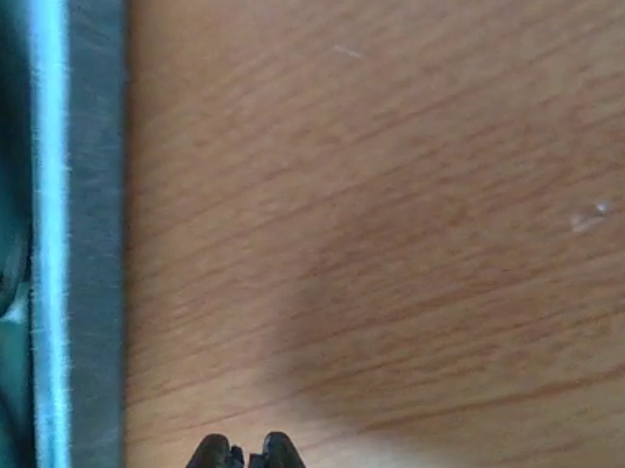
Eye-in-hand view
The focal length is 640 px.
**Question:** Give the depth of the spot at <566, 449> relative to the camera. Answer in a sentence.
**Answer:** I'd say 3.5 inches.

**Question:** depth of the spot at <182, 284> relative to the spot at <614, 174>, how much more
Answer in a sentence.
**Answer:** It's 1.1 inches farther away.

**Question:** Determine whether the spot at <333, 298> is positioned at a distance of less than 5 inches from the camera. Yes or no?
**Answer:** Yes

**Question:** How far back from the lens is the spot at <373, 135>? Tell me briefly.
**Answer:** 3.7 inches from the camera.

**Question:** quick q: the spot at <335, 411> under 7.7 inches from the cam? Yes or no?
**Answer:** Yes

